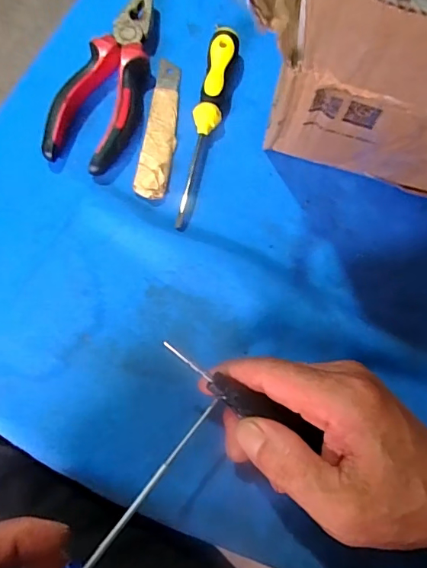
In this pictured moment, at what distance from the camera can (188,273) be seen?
1.011ft

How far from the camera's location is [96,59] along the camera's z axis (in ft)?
1.087

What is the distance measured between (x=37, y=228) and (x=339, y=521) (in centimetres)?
25.5

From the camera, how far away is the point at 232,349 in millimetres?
299

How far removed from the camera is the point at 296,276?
1.018 feet

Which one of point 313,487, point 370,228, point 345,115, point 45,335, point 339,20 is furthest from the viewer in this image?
point 370,228

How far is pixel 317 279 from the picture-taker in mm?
311

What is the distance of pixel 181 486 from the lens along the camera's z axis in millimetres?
272

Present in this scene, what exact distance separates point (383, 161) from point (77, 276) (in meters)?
0.219

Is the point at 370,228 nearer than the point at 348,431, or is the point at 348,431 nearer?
the point at 348,431

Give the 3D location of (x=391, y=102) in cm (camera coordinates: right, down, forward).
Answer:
(9.3, -9.5, 23.9)

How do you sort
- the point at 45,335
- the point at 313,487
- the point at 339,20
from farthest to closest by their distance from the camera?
the point at 45,335, the point at 313,487, the point at 339,20

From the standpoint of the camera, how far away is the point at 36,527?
0.215 metres

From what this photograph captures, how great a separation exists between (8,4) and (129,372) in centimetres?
121.9

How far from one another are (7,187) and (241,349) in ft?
0.652

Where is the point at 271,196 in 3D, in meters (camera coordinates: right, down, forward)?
(0.042, -0.064, 0.330)

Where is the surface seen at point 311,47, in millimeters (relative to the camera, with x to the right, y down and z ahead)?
(47, -113, 219)

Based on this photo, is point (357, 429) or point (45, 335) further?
point (45, 335)

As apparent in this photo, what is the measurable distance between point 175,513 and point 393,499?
12.6 cm

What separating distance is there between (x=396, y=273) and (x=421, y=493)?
151 millimetres

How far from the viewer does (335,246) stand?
0.321m

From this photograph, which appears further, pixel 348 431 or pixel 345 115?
pixel 345 115

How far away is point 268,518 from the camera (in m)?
0.271
